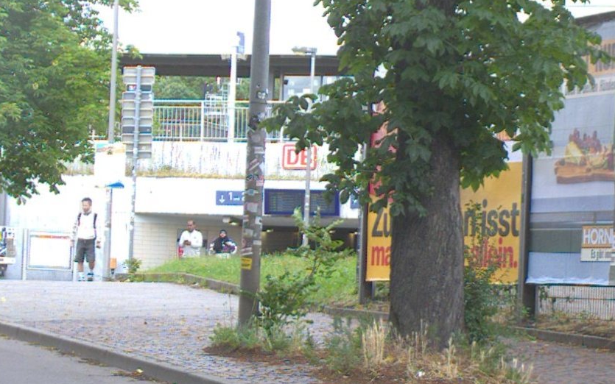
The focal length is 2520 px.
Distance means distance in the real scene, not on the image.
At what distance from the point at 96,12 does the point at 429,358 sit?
4077 centimetres

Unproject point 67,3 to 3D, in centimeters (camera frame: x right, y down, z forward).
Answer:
(-533, -417, 5610)

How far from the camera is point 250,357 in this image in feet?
73.1

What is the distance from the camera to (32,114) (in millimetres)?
54230

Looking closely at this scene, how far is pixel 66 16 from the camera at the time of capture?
55815 millimetres

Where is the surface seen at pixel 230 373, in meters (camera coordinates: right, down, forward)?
(-0.63, 1.48, 20.71)

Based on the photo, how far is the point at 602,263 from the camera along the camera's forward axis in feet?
81.1

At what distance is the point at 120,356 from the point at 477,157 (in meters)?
5.11

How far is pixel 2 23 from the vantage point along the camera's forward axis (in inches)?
2112

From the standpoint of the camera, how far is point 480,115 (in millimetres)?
19425

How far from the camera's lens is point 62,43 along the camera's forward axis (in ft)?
182

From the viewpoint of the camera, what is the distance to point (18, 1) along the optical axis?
53279 mm

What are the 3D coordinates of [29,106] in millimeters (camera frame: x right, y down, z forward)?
(-5893, -1808, 53458)

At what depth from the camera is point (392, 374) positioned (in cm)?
1903

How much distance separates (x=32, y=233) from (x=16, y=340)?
42766 mm
